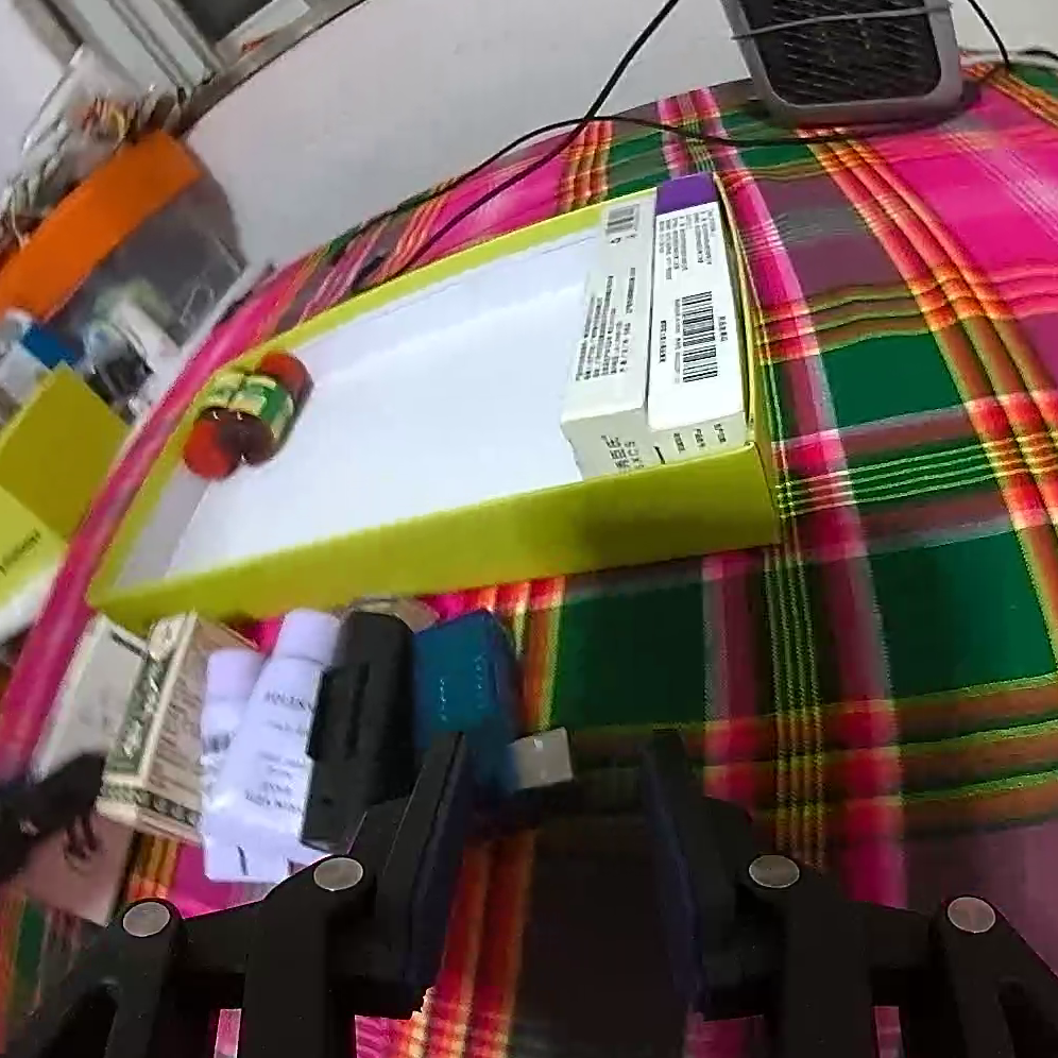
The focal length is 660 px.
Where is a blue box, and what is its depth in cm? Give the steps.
Position in the image: (467, 687)
Edge pixels: (415, 698), (518, 696)
Apparent size = √((518 − 415)² + (698 − 696)²) = 103 px
Real size ≈ 2.4 cm
Distance from the camera = focal length × real size ÷ apparent size = 660 × 2.4 ÷ 103 = 15.4 cm
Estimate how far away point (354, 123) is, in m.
0.557
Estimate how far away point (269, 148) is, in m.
0.571
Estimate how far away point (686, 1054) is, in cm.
9.7
